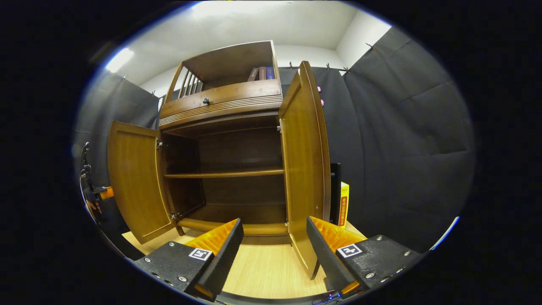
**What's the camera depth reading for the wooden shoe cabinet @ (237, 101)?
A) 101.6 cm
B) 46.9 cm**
B) 46.9 cm

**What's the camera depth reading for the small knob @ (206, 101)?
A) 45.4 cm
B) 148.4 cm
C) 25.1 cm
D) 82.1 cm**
A) 45.4 cm

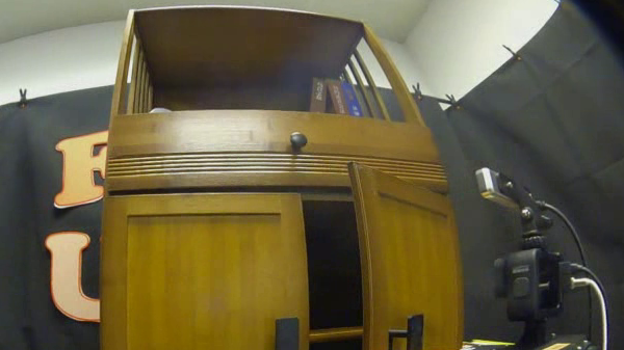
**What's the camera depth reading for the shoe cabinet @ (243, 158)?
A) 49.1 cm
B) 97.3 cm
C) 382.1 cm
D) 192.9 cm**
A) 49.1 cm

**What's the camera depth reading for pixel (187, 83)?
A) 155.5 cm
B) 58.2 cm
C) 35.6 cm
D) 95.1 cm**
D) 95.1 cm

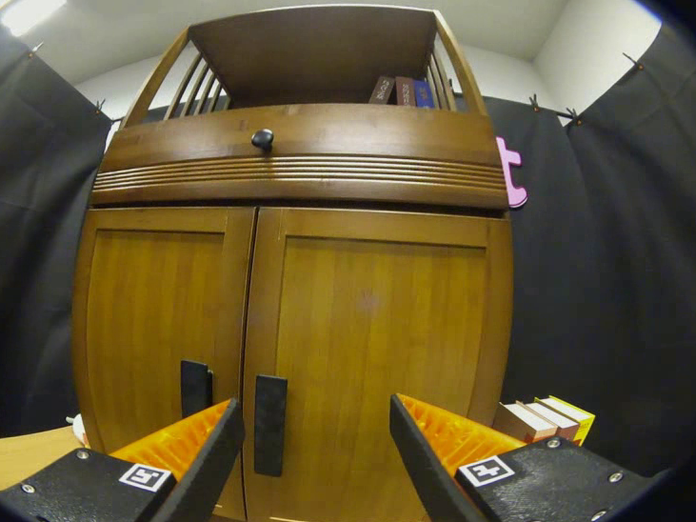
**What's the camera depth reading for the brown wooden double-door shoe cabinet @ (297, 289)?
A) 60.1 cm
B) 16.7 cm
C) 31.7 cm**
C) 31.7 cm

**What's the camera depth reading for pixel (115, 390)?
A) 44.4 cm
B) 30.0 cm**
B) 30.0 cm

